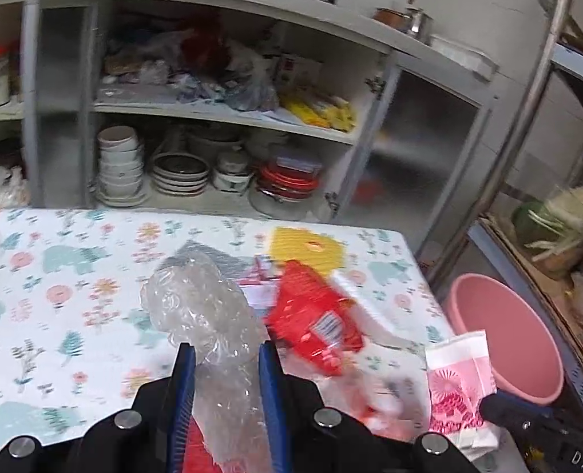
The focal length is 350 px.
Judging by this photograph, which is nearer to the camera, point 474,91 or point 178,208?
point 474,91

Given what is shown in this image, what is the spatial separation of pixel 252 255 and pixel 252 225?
0.042m

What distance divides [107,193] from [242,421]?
3.311 ft

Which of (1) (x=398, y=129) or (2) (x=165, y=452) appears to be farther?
(1) (x=398, y=129)

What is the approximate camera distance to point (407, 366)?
0.314m

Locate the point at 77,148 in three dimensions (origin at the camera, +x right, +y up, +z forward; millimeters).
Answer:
(-503, 226, 720)

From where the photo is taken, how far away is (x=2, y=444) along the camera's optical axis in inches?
5.30

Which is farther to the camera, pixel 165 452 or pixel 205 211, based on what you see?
pixel 205 211

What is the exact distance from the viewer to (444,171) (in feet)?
2.375

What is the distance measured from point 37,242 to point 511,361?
66.7cm

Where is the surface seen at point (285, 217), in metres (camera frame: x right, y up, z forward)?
(-0.019, 0.064, 1.187)

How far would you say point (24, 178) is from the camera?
83.0cm

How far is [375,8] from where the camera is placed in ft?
4.058

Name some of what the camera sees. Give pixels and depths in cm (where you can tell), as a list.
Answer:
- rack (534,303)
- floral-clothed table (31,335): 20.6 cm

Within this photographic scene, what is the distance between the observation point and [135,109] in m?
0.816

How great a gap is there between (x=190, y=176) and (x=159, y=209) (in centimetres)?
15.8

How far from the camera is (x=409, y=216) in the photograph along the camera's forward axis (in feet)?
2.725

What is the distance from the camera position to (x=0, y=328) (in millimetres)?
196
